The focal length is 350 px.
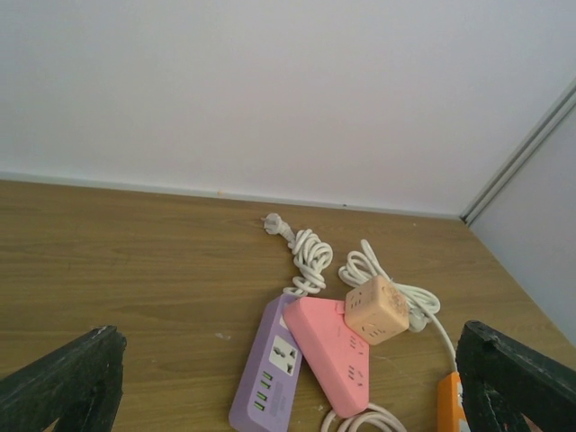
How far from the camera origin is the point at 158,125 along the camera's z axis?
1.713 feet

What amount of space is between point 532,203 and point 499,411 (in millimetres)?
861

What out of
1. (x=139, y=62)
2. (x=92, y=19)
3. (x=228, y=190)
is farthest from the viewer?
(x=228, y=190)

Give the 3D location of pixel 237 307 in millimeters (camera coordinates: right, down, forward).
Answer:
(-64, 113, 454)

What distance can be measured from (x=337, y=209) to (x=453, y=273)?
0.26 metres

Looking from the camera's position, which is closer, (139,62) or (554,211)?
(139,62)

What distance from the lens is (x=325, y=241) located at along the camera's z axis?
0.62 m

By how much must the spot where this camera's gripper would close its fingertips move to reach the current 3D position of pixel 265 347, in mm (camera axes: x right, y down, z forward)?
(-24, 102, 280)

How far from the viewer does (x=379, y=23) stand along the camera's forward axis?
504mm

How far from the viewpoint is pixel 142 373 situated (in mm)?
355

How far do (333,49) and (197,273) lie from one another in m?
0.37

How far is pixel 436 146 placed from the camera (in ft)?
2.34

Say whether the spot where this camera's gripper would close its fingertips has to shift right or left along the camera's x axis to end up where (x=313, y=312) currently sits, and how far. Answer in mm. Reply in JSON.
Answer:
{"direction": "right", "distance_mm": 30}

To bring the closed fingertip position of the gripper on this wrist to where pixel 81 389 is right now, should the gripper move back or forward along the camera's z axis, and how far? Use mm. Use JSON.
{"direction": "back", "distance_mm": 19}

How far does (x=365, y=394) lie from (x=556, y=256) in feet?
1.96

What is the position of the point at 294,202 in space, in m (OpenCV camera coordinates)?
(0.016, -0.033, 0.689)

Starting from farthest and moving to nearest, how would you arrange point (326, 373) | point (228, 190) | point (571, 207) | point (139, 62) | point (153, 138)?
point (571, 207), point (228, 190), point (153, 138), point (139, 62), point (326, 373)

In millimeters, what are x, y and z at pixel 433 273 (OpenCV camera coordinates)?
(274, 100, 658)

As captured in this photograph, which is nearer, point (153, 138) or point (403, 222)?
point (153, 138)

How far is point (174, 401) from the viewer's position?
0.35 metres

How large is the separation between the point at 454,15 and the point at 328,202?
0.38 meters

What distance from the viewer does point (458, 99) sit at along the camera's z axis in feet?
2.11

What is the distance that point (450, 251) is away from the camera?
73.7 centimetres

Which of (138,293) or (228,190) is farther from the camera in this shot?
(228,190)

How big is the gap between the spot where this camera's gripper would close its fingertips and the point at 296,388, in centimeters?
34.2

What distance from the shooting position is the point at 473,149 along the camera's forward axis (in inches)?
29.56

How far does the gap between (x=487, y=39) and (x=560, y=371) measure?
660 mm
